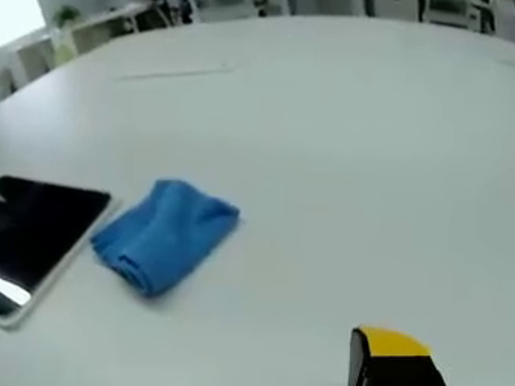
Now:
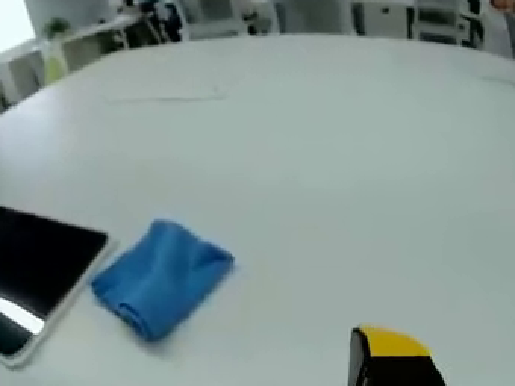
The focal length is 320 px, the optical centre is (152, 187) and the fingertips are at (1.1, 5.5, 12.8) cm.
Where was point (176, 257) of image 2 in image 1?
[180, 212]
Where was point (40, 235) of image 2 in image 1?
[43, 200]
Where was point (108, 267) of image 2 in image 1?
[109, 224]
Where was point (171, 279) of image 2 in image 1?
[174, 232]
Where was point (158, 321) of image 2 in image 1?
[159, 275]
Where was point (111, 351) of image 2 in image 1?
[109, 310]
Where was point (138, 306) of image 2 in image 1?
[139, 259]
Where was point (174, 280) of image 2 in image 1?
[178, 234]
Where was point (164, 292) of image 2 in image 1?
[166, 245]
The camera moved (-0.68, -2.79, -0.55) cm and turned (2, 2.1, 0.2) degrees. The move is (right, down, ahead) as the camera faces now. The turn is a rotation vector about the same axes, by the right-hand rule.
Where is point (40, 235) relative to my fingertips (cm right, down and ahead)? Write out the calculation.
Same point in image 1: (43, 200)
Lens distortion: too large to triangulate
Estimated depth ≈ 34.1 cm
Right of the camera ≈ -12.6 cm
Down from the camera ≈ 5.4 cm
From the fingertips = (right, down, depth) − fingertips = (-12.6, 5.4, 34.1) − (1.1, 5.5, 12.8) = (-13.7, -0.1, 21.3) cm
Is that point where the fingertips would close? no
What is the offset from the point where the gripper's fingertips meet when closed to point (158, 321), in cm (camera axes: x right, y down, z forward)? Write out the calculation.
Same point in image 1: (159, 275)
Lens distortion: too large to triangulate
Estimated depth ≈ 20.5 cm
Right of the camera ≈ 0.4 cm
Down from the camera ≈ 9.2 cm
From the fingertips = (right, down, depth) − fingertips = (0.4, 9.2, 20.5) − (1.1, 5.5, 12.8) = (-0.7, 3.7, 7.7) cm
Is that point where the fingertips would close? no
